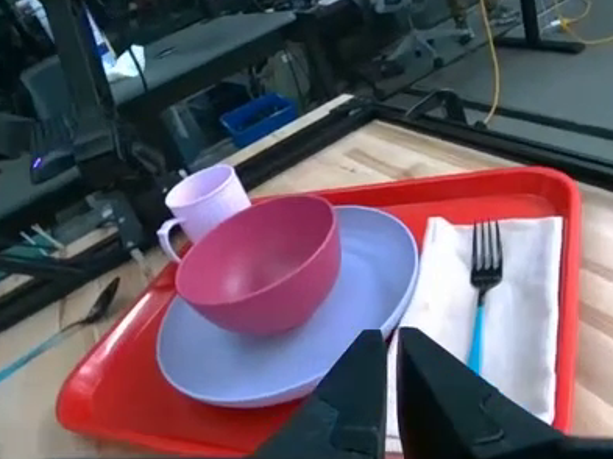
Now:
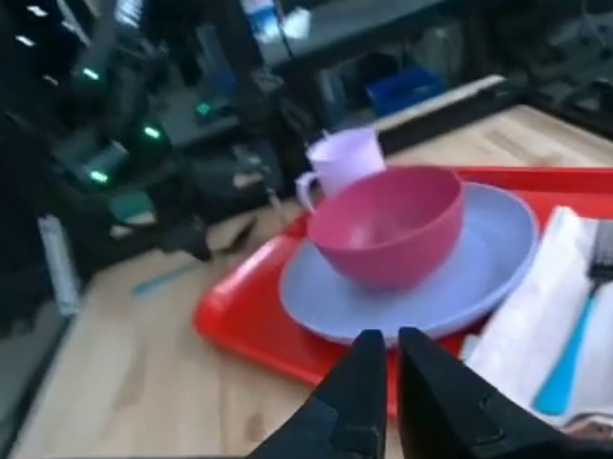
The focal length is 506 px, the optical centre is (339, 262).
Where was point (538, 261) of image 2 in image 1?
[423, 277]
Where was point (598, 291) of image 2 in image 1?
[484, 297]
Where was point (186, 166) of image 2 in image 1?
[26, 231]
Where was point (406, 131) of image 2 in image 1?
[267, 162]
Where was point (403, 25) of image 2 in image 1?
[245, 54]
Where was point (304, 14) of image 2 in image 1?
[140, 51]
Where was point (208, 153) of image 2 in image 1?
[50, 213]
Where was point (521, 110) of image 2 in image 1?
[376, 125]
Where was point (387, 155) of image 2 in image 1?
[251, 189]
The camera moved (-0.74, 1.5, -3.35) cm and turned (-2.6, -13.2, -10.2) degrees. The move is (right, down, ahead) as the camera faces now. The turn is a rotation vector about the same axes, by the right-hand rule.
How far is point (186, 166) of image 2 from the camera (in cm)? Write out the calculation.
Same point in image 1: (26, 231)
Lens distortion: small
Without the rotation = (26, 231) rotated by (2.6, 13.2, 10.2) degrees = (178, 172)
Shift in x = 178 - 186 = -8 px, too small to triangulate
Depth ~ 61.9 cm
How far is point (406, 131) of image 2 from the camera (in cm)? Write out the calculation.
Same point in image 1: (267, 162)
Lens distortion: small
Without the rotation = (267, 162) rotated by (2.6, 13.2, 10.2) degrees = (405, 137)
Shift in y = 137 - 131 = 6 px, too small to triangulate
Depth ~ 81.3 cm
